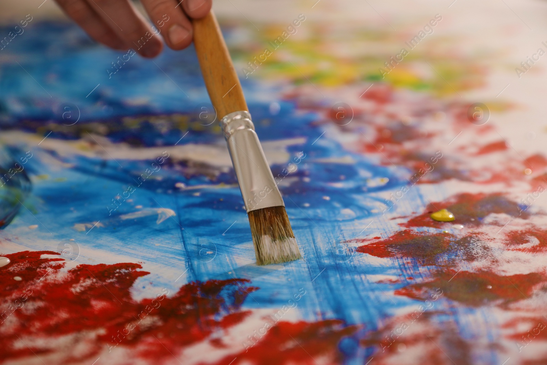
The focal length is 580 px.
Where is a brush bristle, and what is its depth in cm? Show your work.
Location: (273, 236)
Edge pixels: (262, 208), (283, 261)
Span in the image = sqrt((283 - 262)**2 + (261 - 208)**2) = 57 px
Physical span ~ 2.6 cm
Distance from the camera = focal length * physical span / span in the image = 580 * 2.6 / 57 = 26.5 cm
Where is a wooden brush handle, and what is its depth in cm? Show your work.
Location: (217, 66)
Edge pixels: (203, 17), (231, 112)
Span in the image = sqrt((231 - 203)**2 + (112 - 17)**2) = 99 px
Physical span ~ 4.9 cm
Distance from the camera = focal length * physical span / span in the image = 580 * 4.9 / 99 = 28.7 cm
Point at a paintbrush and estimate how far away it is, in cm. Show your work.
Location: (245, 148)
Edge pixels: (201, 19), (280, 262)
Span in the image = sqrt((280 - 201)**2 + (262 - 19)**2) = 256 px
Physical span ~ 11.8 cm
Distance from the camera = focal length * physical span / span in the image = 580 * 11.8 / 256 = 26.7 cm
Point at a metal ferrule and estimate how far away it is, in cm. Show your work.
Location: (250, 162)
Edge pixels: (231, 113), (266, 207)
Span in the image = sqrt((266 - 231)**2 + (207 - 113)**2) = 100 px
Physical span ~ 4.6 cm
Distance from the camera = focal length * physical span / span in the image = 580 * 4.6 / 100 = 26.7 cm
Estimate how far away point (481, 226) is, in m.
0.281
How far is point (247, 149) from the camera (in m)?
0.269
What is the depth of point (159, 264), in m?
0.262
